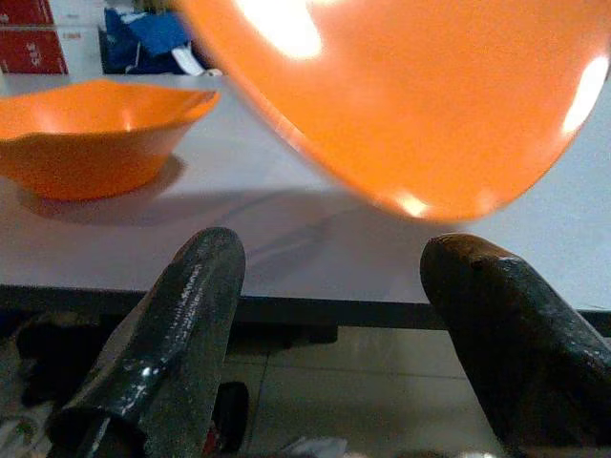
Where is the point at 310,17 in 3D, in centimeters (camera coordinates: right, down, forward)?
(0.2, -7.6, 14.1)

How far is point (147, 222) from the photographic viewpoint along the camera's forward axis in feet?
0.774

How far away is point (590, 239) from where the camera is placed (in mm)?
219

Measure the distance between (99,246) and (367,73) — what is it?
0.543ft

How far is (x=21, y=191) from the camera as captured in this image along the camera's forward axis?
271 millimetres

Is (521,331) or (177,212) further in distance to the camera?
(177,212)

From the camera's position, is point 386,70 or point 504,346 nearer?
point 504,346

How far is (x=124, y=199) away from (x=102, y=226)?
3.5cm

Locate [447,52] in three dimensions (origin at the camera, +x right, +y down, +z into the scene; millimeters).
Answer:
(61, -74, 165)

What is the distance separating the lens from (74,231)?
0.226m

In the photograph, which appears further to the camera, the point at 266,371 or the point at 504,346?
the point at 266,371

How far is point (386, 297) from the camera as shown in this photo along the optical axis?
175mm

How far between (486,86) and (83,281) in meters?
0.204

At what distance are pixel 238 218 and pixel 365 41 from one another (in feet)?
0.431

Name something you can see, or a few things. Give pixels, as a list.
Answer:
- orange bowl (91, 134)

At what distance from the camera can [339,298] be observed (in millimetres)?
175

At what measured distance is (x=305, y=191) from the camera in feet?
0.904

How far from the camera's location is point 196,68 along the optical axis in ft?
2.759
